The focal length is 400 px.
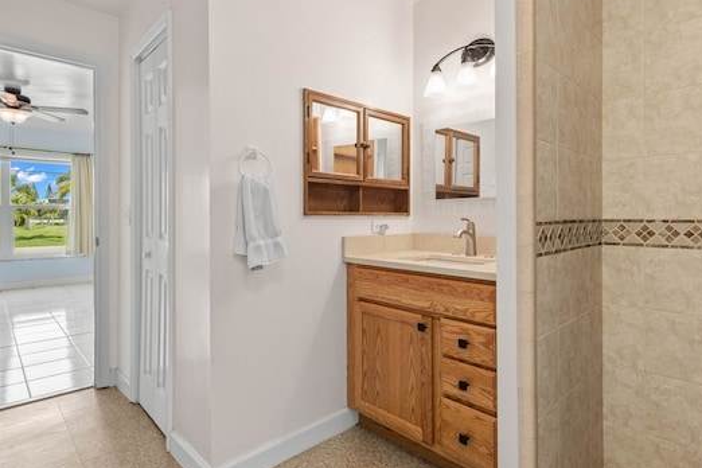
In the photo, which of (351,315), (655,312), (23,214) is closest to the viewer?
(655,312)

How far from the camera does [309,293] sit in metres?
2.04

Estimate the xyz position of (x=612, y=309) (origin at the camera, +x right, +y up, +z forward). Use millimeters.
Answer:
(1125, -325, 1654)

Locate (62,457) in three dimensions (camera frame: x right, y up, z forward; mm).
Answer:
(-1363, -1062, 2031)

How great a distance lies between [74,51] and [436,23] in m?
2.28

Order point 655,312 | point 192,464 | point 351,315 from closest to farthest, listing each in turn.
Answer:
1. point 655,312
2. point 192,464
3. point 351,315

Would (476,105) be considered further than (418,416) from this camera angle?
Yes

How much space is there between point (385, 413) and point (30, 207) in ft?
23.8

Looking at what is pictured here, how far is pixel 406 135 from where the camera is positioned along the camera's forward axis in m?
2.55

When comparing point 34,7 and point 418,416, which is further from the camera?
point 34,7

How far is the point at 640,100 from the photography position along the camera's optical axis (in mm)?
1537

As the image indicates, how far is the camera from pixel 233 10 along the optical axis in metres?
1.71

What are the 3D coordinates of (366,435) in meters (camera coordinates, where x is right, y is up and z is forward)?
(0.09, -1.06, 2.15)

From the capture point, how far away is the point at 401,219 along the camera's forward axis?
99.3 inches

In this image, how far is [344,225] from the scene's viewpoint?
87.1 inches

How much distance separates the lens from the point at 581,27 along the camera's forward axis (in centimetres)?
145

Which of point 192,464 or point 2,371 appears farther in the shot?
point 2,371

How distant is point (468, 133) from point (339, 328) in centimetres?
135

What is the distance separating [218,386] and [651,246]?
186 centimetres

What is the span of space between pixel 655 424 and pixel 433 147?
1.76m

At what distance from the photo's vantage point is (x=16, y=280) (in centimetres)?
660

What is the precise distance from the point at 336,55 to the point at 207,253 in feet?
4.08

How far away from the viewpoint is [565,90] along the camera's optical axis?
1.34 m
